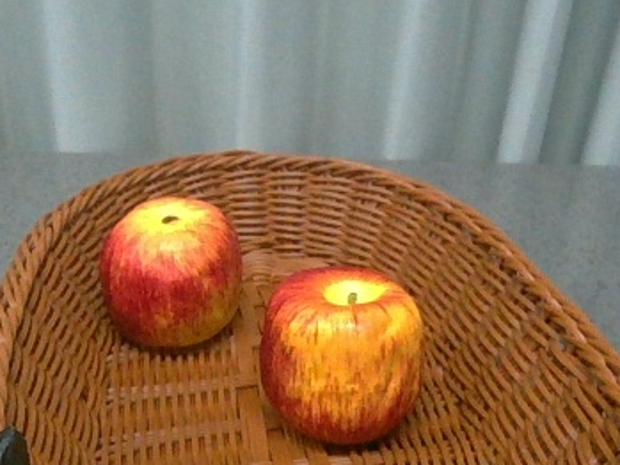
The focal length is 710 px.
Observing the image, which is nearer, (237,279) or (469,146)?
(237,279)

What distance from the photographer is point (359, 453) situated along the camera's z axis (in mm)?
291

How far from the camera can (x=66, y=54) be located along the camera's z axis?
60.6 centimetres

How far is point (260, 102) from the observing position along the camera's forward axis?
63.7 cm

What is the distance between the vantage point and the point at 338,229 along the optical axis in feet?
1.428

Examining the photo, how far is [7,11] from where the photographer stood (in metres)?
0.617

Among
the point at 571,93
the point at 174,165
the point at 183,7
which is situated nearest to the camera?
the point at 174,165

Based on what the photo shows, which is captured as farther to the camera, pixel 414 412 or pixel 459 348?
pixel 459 348

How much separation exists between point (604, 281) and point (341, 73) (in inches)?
12.24

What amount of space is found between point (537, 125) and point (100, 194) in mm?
433

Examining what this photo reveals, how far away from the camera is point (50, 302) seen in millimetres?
314

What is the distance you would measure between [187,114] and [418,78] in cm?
21.8

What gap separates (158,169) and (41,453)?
0.721 ft

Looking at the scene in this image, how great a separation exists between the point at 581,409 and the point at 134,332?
7.77 inches

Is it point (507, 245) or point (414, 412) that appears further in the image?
point (507, 245)

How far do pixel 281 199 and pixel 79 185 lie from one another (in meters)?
0.213

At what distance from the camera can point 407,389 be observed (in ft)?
0.940

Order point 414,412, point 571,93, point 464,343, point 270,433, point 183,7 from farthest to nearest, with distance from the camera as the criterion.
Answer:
point 571,93, point 183,7, point 464,343, point 414,412, point 270,433

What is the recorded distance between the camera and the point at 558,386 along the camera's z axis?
280 mm

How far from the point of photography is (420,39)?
24.53 inches

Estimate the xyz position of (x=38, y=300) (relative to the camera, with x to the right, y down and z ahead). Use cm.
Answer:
(-12.0, 3.0, 30.4)

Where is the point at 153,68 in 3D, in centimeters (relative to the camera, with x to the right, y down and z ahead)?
(-14.6, -15.2, 66.0)

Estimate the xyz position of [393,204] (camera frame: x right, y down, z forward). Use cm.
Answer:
(4.8, -1.5, 42.0)
